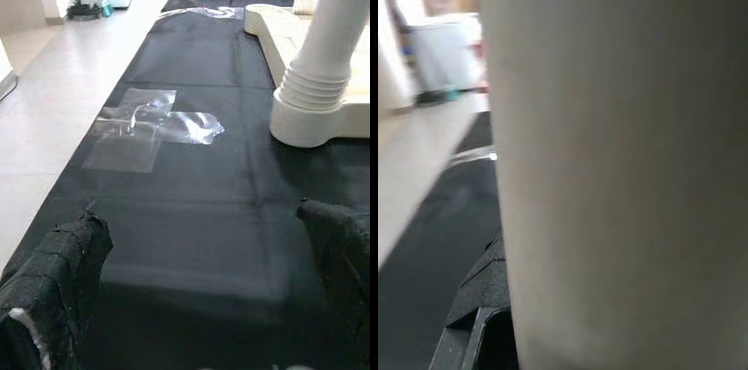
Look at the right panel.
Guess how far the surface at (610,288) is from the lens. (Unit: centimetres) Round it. 5
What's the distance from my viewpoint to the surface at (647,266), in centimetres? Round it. 4
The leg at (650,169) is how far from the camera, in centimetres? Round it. 4
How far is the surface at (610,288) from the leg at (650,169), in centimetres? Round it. 2
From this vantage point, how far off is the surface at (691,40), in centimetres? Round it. 3
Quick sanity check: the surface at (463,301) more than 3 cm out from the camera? Yes.
